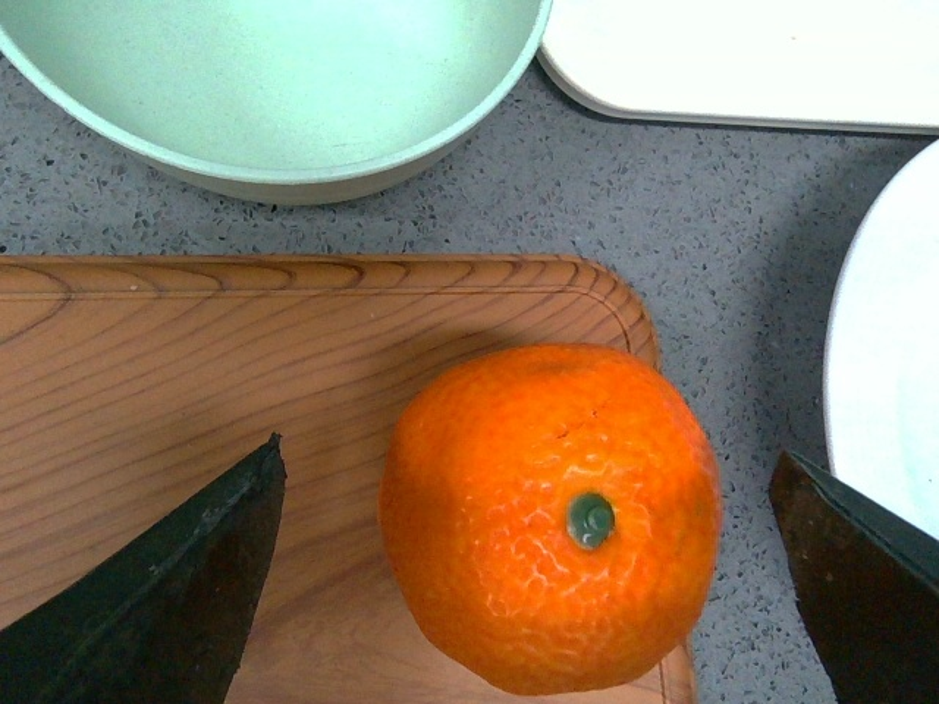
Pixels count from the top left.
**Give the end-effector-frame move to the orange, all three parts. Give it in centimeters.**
Should be 0.3cm right, 0.2cm down and 0.6cm back.

